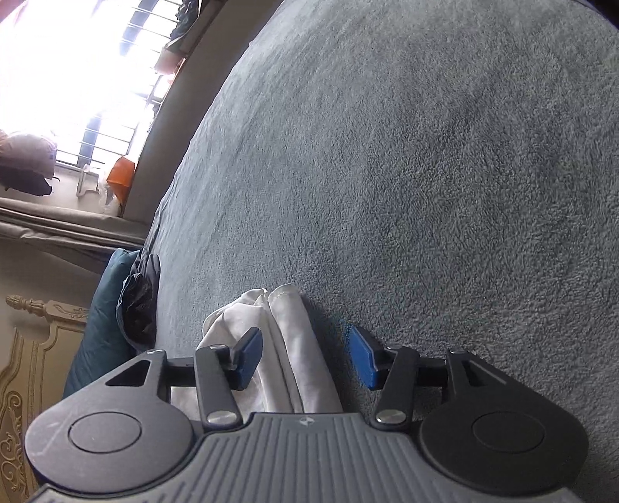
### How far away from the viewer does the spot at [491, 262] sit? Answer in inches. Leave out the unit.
4.2

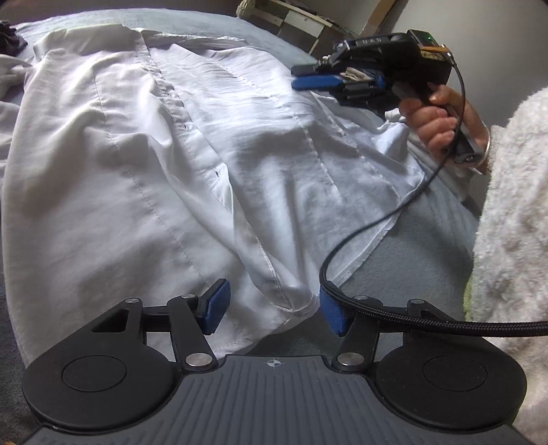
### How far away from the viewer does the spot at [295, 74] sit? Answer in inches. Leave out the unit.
10.8

